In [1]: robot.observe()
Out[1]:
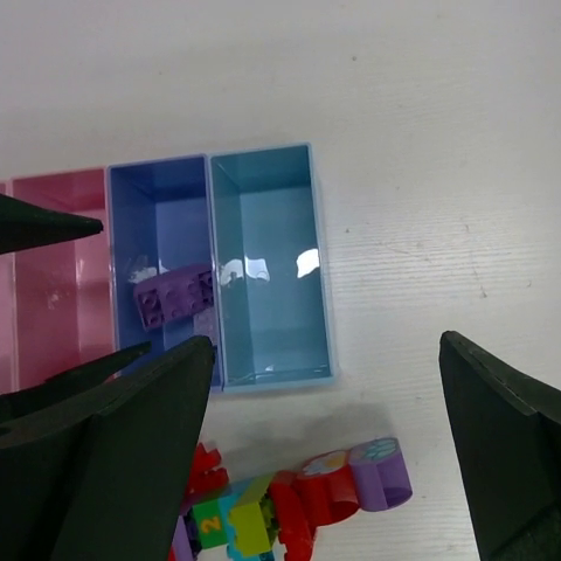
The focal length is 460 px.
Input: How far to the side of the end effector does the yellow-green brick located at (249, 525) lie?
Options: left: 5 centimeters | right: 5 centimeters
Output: left: 5 centimeters
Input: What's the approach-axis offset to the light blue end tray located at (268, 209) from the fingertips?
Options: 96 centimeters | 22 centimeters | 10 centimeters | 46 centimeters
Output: 22 centimeters
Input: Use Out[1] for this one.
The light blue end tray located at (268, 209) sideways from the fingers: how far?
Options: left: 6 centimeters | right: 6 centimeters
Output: left: 6 centimeters
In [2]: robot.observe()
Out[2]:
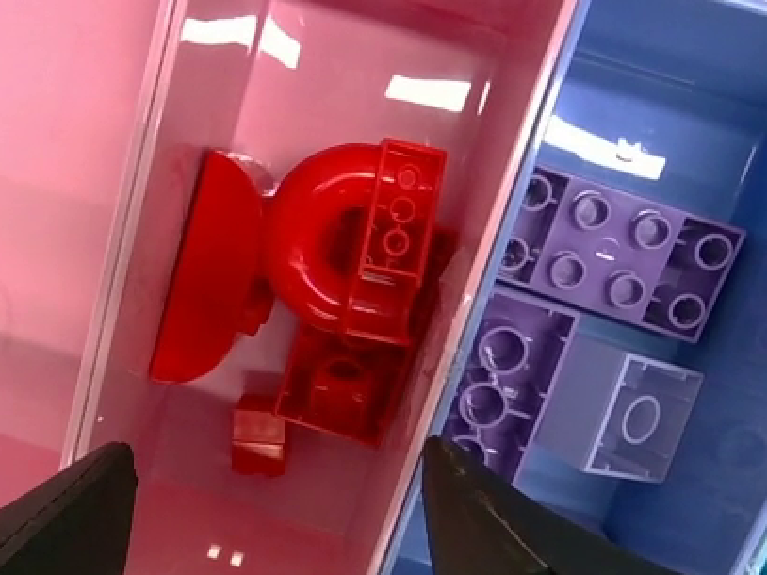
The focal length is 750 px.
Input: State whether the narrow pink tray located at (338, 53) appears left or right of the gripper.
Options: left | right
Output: right
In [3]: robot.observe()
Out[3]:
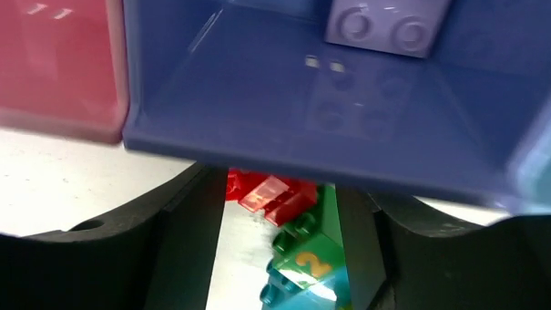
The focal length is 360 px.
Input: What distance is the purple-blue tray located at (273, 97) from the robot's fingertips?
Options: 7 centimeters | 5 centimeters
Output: 7 centimeters
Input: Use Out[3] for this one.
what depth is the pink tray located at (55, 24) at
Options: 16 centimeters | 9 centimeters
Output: 9 centimeters
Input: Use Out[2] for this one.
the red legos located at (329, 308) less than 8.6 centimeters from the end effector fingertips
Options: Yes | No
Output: Yes
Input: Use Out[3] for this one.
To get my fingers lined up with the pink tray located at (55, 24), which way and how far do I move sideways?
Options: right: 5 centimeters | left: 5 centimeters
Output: left: 5 centimeters
